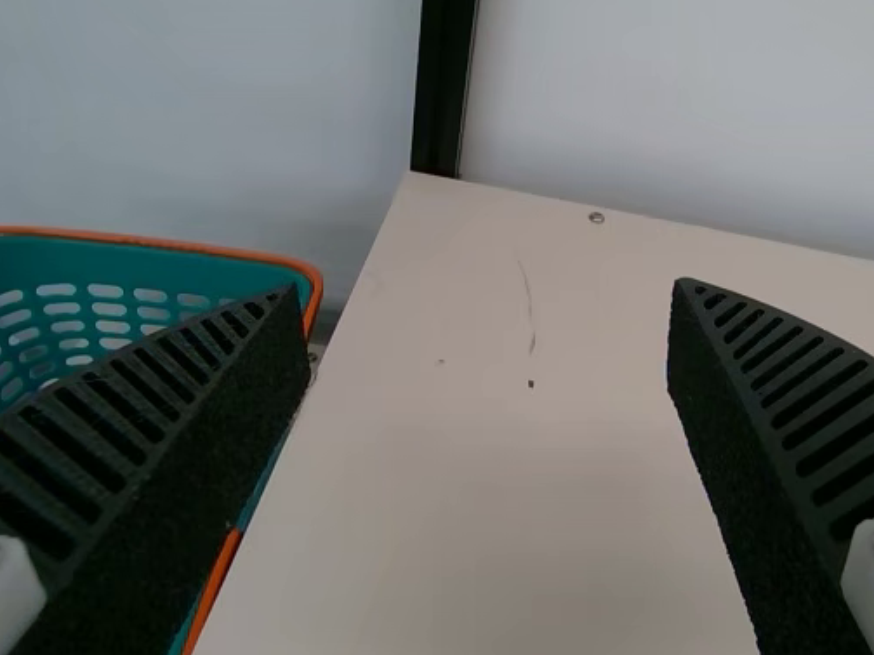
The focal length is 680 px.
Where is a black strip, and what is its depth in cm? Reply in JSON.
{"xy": [433, 103], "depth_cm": 56.0}
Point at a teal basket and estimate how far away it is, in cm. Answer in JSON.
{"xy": [63, 303], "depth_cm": 54.3}
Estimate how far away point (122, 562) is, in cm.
7.8
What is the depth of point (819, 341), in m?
0.105
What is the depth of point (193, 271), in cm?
54.5
